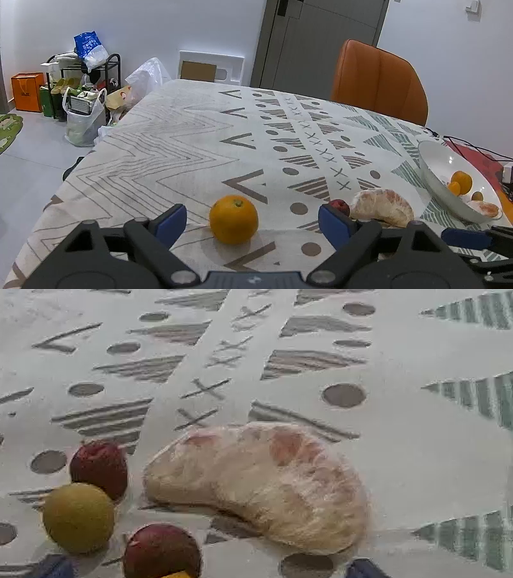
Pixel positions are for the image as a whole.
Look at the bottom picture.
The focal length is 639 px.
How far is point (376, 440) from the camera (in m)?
0.25
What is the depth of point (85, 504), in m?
0.23
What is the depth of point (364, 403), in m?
0.27
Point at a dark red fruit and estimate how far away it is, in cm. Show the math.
Pixel: (161, 552)
Opposite edges: (122, 561), (199, 548)
Size in pixels = sqrt((199 - 122)**2 + (561 - 548)**2) = 78 px
Real size ~ 2.5 cm
Distance = focal length * real size / size in pixels = 639 * 2.5 / 78 = 20.5 cm
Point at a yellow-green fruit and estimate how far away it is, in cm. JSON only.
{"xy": [78, 518], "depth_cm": 22.3}
